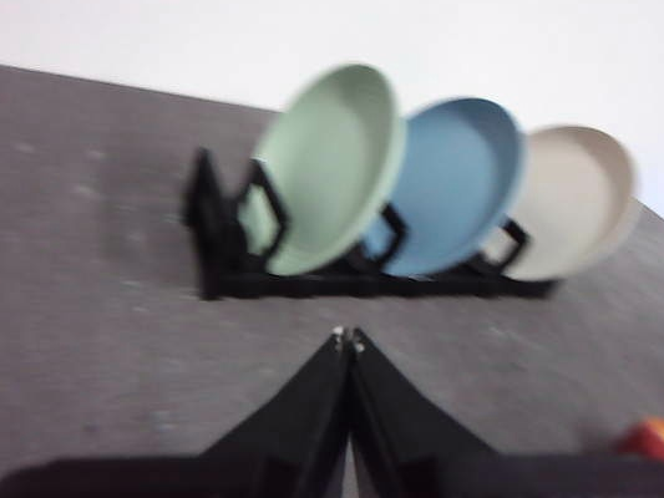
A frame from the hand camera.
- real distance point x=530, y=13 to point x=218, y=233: 709 millimeters
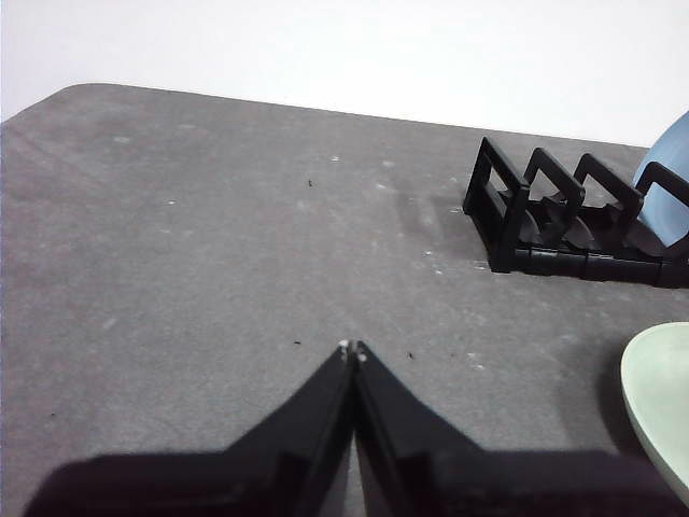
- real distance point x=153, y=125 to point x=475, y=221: 401 millimeters
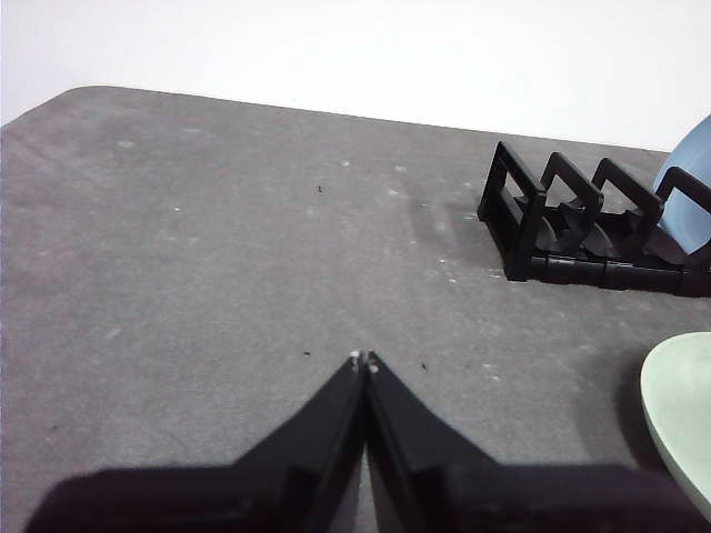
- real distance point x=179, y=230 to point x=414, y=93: 466 millimeters
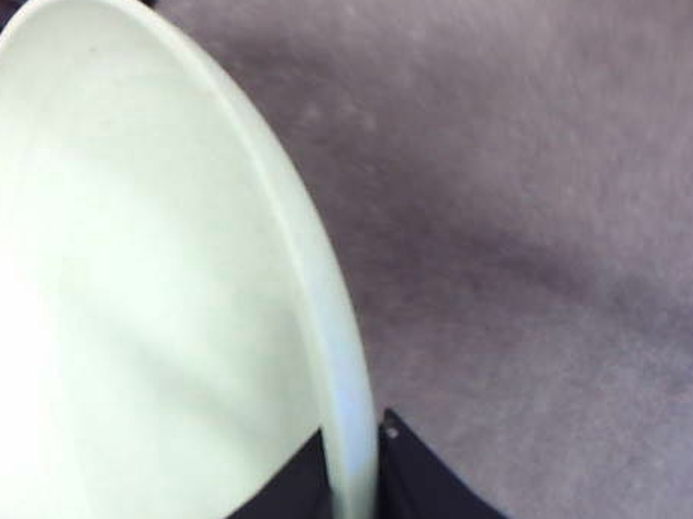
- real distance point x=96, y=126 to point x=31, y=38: 25 millimeters
